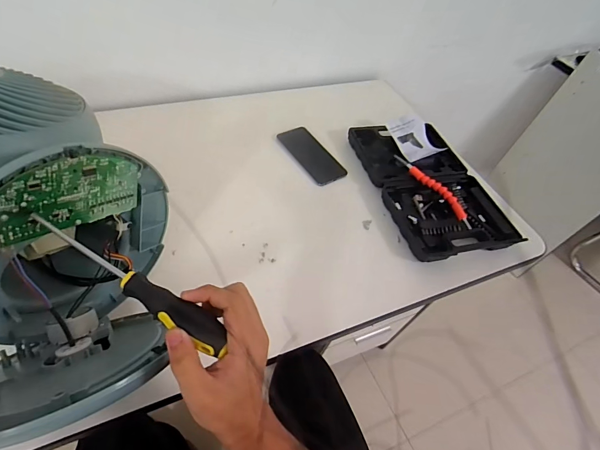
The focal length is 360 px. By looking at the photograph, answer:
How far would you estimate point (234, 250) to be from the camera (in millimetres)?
572

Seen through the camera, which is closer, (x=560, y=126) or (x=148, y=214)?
(x=148, y=214)

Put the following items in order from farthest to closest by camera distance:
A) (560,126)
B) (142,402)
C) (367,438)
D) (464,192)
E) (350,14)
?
(560,126), (367,438), (350,14), (464,192), (142,402)

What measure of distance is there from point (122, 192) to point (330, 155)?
44.4cm

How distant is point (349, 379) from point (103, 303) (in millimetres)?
976

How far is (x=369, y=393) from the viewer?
1200mm

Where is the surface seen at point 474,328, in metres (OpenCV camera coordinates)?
(0.580, 0.347, 1.233)

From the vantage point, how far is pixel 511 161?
1396mm

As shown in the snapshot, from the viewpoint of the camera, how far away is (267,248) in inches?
23.00

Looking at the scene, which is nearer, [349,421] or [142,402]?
[142,402]

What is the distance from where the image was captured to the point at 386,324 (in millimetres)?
1008

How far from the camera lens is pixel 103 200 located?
0.39 metres

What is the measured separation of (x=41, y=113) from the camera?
1.297ft

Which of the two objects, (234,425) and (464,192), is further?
(464,192)

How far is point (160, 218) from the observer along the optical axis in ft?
1.58

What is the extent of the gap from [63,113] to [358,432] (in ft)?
2.28

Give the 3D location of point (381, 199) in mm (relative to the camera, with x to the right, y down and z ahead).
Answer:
(152, -47, 682)

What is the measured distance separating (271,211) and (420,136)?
375 millimetres

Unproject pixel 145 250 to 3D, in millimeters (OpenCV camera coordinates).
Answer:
(-222, 36, 499)

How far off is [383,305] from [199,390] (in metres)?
0.35

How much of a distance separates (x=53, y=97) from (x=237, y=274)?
34.0 centimetres

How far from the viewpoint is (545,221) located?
1312mm

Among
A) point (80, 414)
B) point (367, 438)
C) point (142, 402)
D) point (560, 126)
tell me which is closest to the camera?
point (80, 414)
